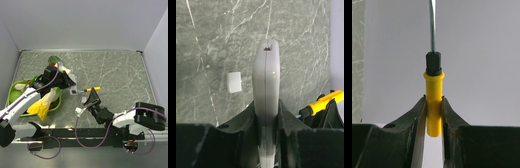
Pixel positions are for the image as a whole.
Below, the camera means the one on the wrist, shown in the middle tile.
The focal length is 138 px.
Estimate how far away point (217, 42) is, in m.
0.293
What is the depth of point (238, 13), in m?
0.318
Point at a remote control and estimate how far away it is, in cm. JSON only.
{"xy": [265, 80], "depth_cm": 7.8}
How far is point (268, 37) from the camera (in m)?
0.389
